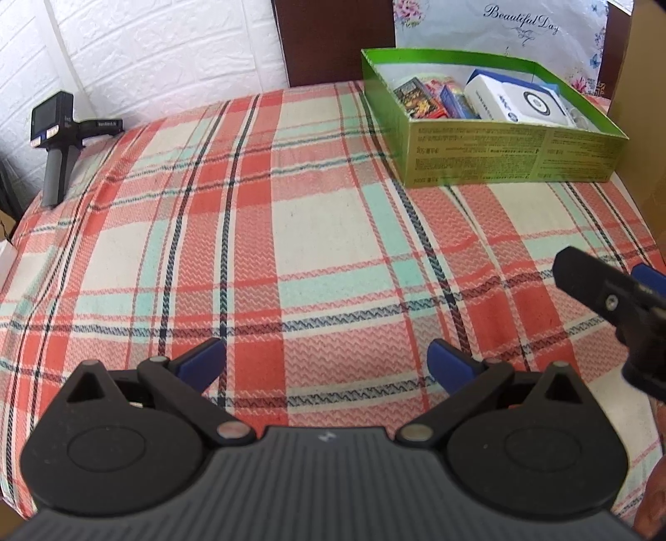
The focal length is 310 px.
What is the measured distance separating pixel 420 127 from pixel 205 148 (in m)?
0.259

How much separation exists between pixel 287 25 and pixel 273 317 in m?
0.419

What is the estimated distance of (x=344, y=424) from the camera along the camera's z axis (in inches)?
6.27

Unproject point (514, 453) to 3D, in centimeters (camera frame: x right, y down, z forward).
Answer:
(3.9, 3.7, 4.6)

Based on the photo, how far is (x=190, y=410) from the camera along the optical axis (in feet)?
0.215

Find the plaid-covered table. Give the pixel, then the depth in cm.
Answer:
(291,233), 24.4 cm

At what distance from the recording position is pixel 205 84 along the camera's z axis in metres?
0.423

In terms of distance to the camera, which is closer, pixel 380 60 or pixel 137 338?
pixel 137 338

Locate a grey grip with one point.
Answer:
(56, 137)

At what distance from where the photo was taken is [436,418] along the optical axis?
0.064 m

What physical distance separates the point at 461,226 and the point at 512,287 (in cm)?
6.3

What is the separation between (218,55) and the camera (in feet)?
1.271

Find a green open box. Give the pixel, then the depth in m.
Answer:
[512, 156], 0.228 m

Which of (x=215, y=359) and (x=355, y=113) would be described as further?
(x=355, y=113)

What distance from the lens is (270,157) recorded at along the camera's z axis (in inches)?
12.16

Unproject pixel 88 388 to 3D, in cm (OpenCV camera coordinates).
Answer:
(-7.2, 3.7, 6.9)

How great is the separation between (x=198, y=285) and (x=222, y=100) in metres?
0.383

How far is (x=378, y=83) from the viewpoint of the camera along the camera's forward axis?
27.4 centimetres

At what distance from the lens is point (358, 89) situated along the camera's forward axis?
1.296ft

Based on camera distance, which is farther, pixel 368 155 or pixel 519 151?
pixel 368 155
